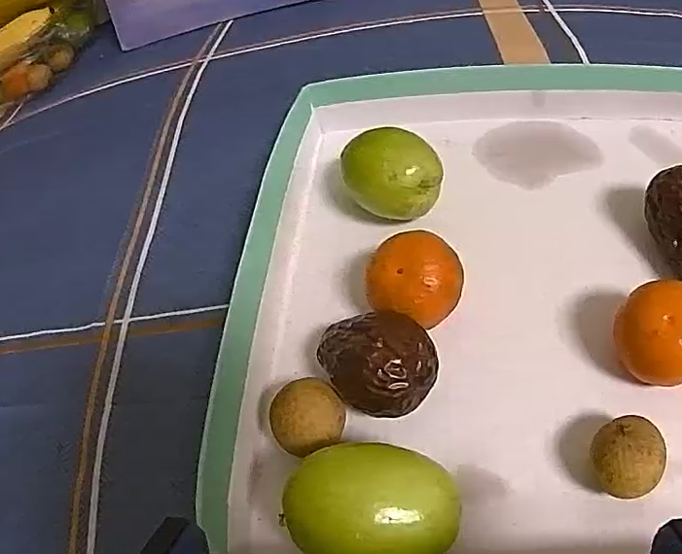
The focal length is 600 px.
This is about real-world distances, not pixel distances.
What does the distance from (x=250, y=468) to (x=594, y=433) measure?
0.12 metres

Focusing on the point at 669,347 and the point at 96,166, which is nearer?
the point at 669,347

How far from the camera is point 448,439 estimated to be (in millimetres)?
189

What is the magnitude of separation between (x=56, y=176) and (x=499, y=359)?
0.30 m

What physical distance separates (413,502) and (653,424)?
0.257 ft

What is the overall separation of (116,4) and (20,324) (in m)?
0.29

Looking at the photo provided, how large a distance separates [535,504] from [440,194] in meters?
0.14

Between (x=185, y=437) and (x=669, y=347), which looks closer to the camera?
(x=669, y=347)

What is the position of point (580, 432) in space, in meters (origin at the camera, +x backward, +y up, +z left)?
(-0.179, -0.050, -0.078)

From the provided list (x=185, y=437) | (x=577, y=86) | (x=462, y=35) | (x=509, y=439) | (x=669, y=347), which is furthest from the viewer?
(x=462, y=35)

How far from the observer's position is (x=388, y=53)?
348 millimetres

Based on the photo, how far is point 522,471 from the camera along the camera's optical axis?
176 mm

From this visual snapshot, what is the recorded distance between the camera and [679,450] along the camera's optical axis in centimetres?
16.6

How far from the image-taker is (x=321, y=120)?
0.30 meters

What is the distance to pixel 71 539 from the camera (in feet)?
0.65

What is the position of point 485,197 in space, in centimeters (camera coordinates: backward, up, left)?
(-25.3, 3.5, -6.2)

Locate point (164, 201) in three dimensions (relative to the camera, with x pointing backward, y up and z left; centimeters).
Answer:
(-30.7, 4.1, 9.4)

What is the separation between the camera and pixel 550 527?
16.3cm

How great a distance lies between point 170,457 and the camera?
0.21 m

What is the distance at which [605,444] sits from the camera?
0.16m

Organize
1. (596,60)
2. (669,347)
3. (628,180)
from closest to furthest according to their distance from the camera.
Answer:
(669,347)
(628,180)
(596,60)

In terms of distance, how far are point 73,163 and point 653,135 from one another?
0.34m
